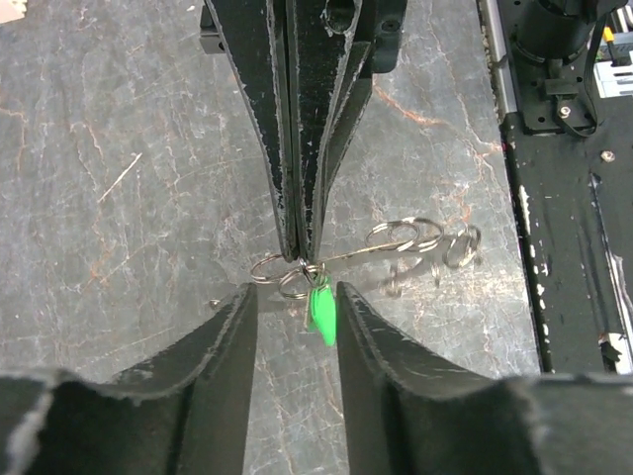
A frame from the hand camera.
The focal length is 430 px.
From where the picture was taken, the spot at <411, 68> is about 447 mm away.
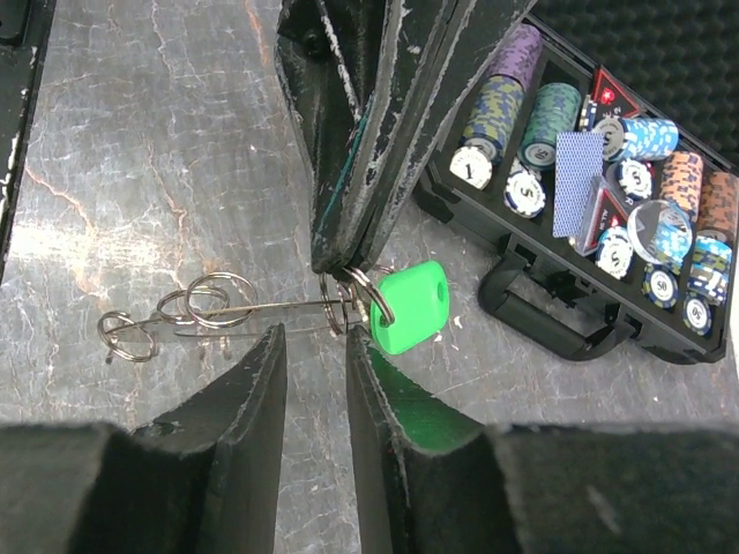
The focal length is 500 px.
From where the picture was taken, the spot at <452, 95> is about 115 mm away.
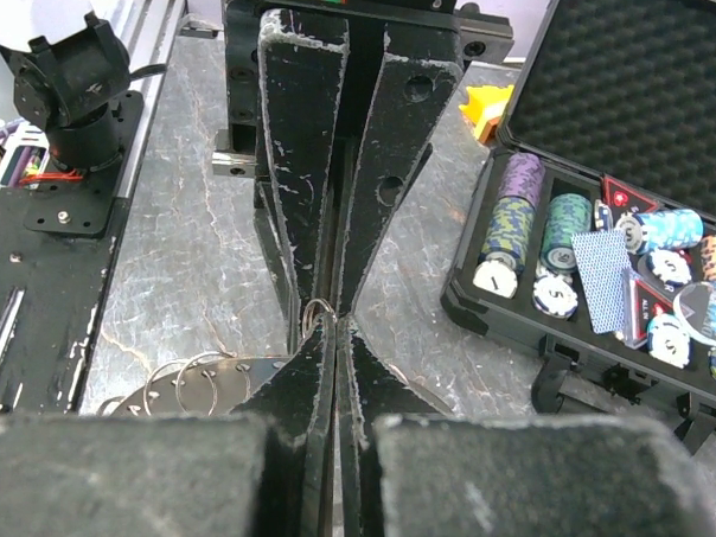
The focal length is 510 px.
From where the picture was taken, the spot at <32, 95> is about 395 mm away.
